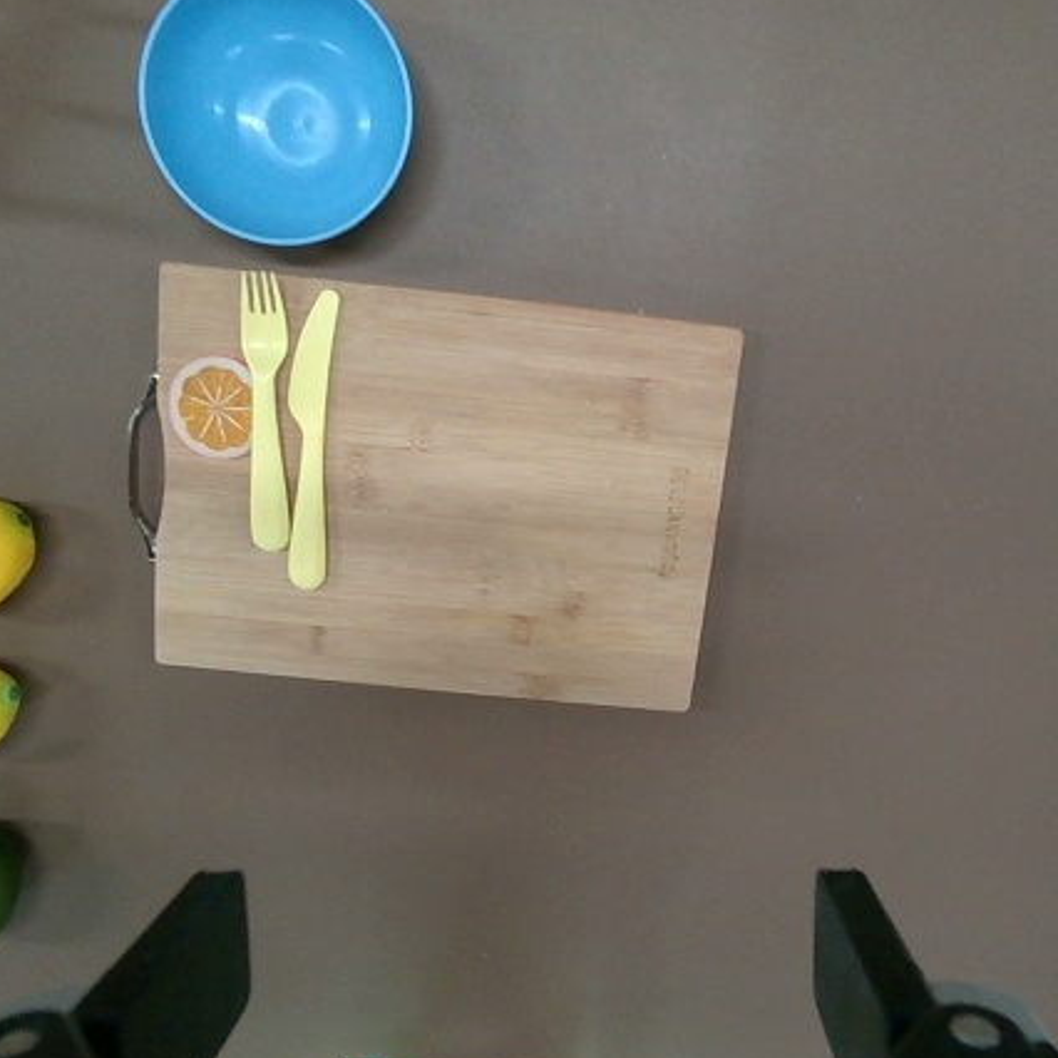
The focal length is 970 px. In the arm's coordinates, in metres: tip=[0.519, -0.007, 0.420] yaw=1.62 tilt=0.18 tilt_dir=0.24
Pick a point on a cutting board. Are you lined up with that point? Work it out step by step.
Cutting board: at (527, 453)
Going straight down, the gripper lands at: (551, 448)
Error right in the picture ≈ -0.014 m
Error up in the picture ≈ -0.002 m
Picture right, in the arm's axes = (cos(yaw), sin(yaw)) = (cos(1.62), sin(1.62)) = (-0.049, 0.999)
Picture up, in the arm's axes = (-sin(yaw), cos(yaw)) = (-0.999, -0.049)
Move = error right × picture right + error up × picture up = -0.014 × (-0.049, 0.999) + (-0.002) × (-0.999, -0.049) = (0.003, -0.014) m
Goal = tip + move = (0.519, -0.007) + (0.003, -0.014) = (0.522, -0.021) m
Distance to move = √(0.003² + (-0.014)²) = 0.014 m
Lined up (within 0.02 m)? 0.014 < 0.02, so yes
